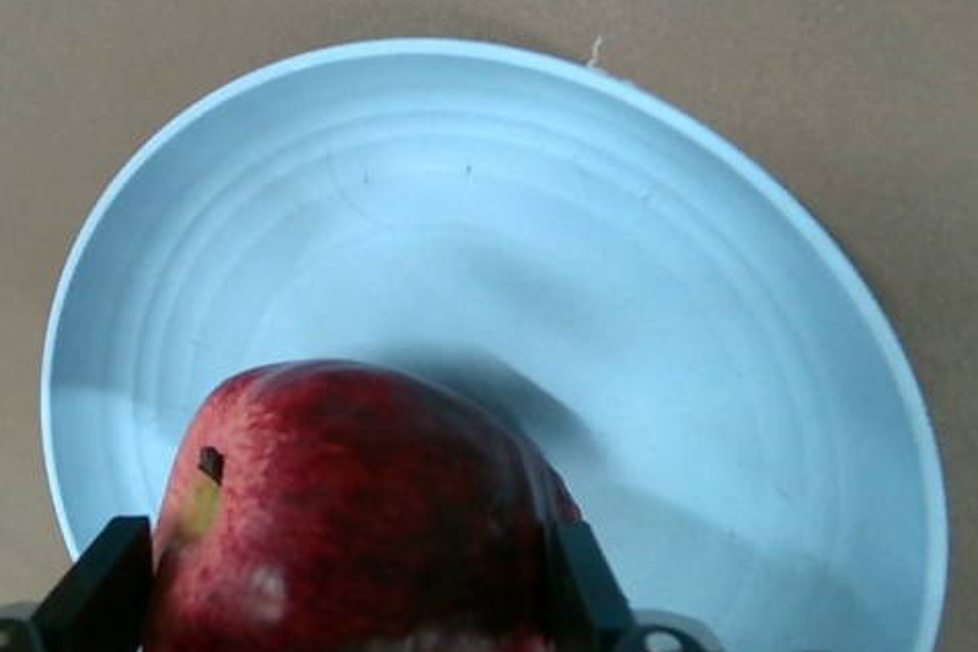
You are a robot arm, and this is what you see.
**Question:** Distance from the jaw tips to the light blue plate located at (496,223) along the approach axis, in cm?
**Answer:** 1.4 centimeters ahead.

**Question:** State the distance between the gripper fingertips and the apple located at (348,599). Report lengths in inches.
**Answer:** About 1.5 inches.

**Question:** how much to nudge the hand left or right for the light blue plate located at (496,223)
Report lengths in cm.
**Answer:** Estimate: 3.1 centimeters right.

